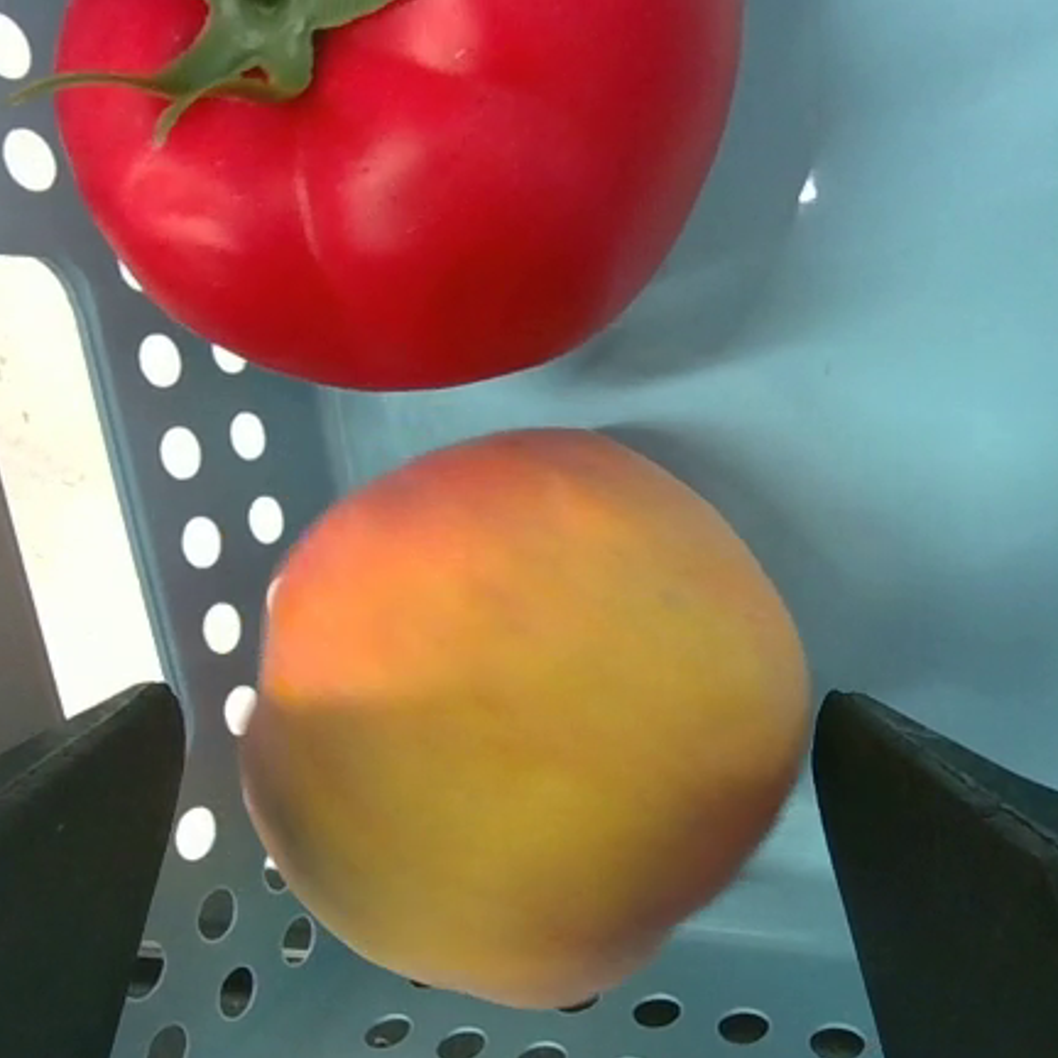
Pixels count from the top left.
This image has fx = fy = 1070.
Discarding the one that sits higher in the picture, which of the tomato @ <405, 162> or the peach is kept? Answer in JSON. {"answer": "the peach"}
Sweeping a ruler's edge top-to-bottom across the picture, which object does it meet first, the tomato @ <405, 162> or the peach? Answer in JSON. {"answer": "the tomato"}
